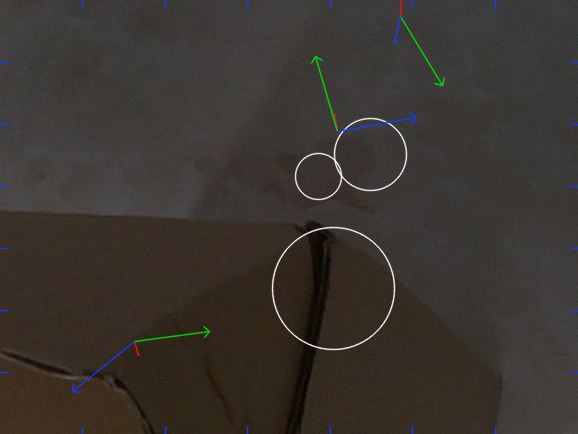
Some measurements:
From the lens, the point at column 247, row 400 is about 9.6 cm away.
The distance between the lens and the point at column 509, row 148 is 24.4 cm.
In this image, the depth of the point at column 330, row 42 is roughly 28.0 cm.
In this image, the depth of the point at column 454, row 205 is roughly 25.0 cm.
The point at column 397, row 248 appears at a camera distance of 25.6 cm.
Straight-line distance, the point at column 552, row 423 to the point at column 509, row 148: 8.6 cm.
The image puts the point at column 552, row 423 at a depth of 22.6 cm.
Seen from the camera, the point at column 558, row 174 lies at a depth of 23.6 cm.
